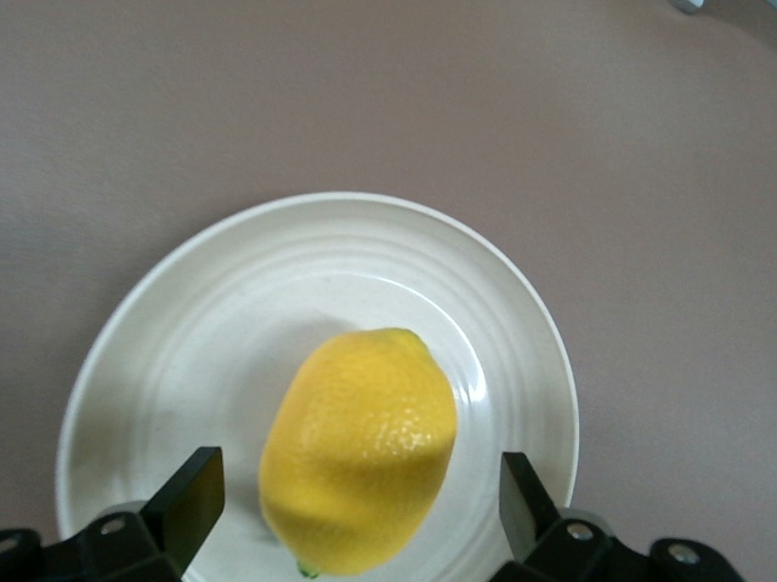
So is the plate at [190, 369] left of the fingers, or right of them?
left
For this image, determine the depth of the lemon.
0.137m
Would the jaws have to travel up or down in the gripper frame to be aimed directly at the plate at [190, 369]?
up
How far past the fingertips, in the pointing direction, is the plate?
0.013m
